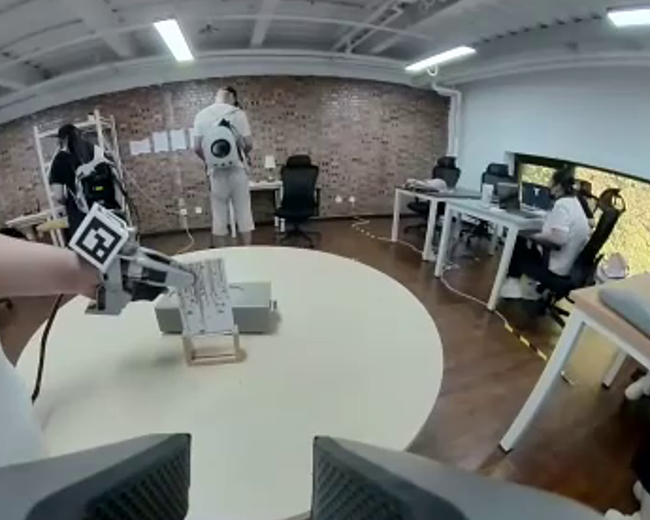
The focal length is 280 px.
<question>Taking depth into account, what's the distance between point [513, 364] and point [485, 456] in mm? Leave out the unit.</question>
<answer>759</answer>
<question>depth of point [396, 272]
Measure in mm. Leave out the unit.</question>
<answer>2836</answer>
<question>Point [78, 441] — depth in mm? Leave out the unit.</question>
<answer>247</answer>
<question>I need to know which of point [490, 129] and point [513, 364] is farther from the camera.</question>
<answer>point [490, 129]</answer>
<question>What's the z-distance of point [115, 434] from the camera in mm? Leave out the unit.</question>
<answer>278</answer>
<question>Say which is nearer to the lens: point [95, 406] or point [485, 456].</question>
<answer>point [95, 406]</answer>
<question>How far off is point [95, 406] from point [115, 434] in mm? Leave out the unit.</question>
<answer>79</answer>
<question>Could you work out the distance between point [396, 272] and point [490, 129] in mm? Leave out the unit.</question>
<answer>2931</answer>
